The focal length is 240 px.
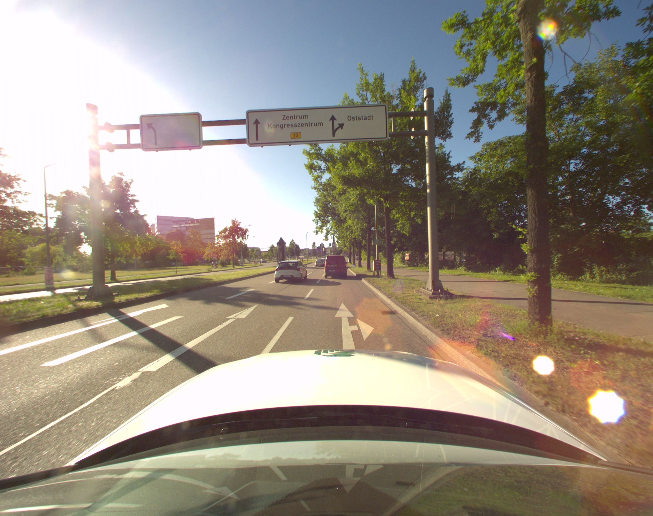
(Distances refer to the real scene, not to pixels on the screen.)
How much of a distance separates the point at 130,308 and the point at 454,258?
22695mm

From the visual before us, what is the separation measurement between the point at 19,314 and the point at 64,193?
24301 millimetres

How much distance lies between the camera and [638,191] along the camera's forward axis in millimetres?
8524

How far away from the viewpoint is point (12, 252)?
215 feet

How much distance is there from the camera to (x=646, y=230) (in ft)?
30.6

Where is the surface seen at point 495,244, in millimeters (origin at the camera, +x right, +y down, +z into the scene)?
(11382, -861, 16951)

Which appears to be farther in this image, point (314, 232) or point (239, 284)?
point (314, 232)

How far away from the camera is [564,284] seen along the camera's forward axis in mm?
9212

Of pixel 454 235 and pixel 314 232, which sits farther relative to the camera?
pixel 314 232

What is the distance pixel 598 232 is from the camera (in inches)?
497

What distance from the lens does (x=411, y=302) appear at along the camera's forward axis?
7.06 meters

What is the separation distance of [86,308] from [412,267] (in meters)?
25.7

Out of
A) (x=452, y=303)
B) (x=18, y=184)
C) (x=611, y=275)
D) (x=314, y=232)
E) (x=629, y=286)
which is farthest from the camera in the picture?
(x=314, y=232)

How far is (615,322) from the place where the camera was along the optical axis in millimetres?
4618

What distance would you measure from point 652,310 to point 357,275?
16254mm

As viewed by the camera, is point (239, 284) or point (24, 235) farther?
point (24, 235)

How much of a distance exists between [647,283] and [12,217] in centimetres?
3434

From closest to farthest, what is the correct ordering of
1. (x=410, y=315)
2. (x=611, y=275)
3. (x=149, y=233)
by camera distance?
(x=410, y=315)
(x=611, y=275)
(x=149, y=233)

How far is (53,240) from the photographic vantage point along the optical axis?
2090 centimetres

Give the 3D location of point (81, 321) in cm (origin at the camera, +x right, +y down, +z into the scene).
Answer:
(-649, 168, 635)

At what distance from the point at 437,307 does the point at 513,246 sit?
46.2 feet

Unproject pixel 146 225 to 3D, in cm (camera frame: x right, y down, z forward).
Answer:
(-1970, -333, 2611)

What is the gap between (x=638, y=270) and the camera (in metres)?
10.4
